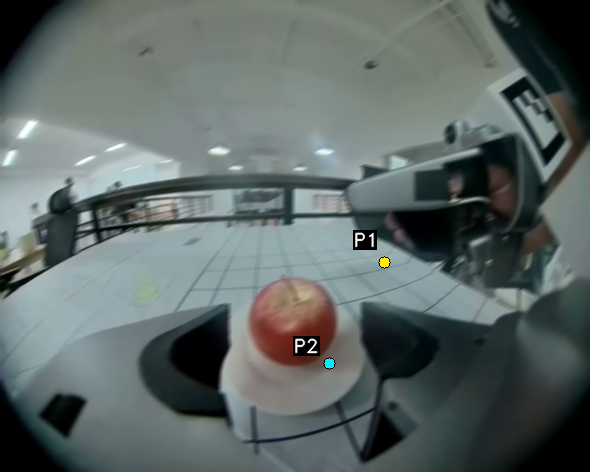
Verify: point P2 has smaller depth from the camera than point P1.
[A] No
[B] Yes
[B] Yes

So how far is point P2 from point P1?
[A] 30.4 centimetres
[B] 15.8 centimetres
[A] 30.4 centimetres

